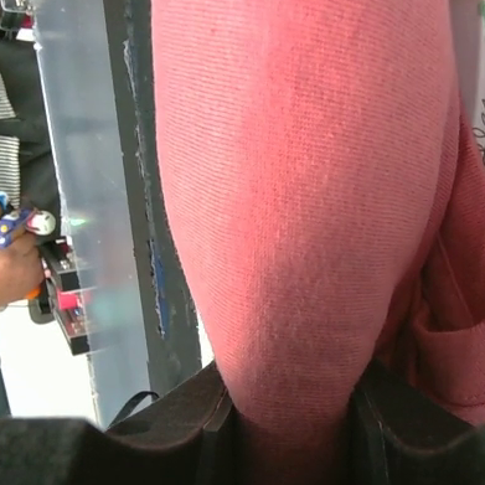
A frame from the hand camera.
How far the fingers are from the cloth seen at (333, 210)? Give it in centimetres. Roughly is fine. The cloth seen at (333, 210) is located 8 centimetres from the end effector's fingertips.
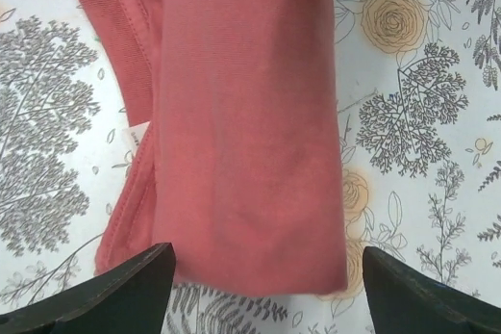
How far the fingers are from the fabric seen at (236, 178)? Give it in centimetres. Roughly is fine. The fabric seen at (236, 178) is located 3 centimetres from the end effector's fingertips.
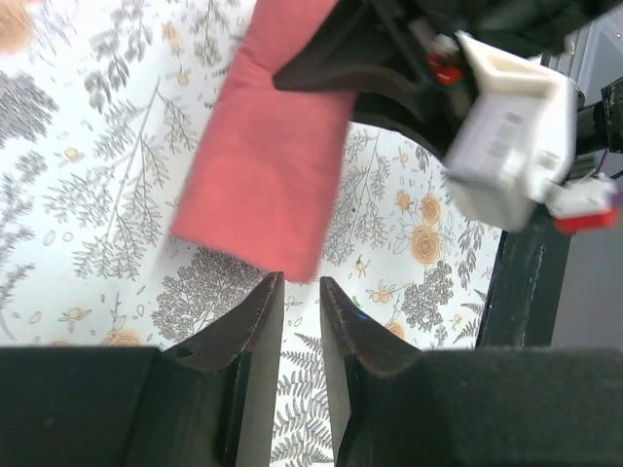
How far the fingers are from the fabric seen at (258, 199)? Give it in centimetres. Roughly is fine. The fabric seen at (258, 199) is located 10 centimetres from the end effector's fingertips.
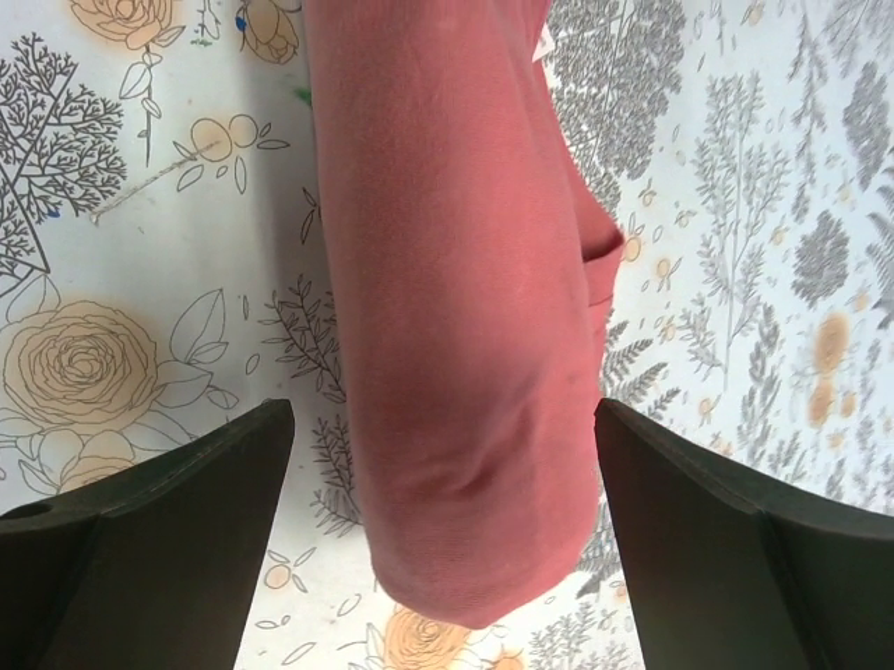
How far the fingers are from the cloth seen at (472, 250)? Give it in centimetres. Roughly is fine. The cloth seen at (472, 250) is located 4 centimetres from the end effector's fingertips.
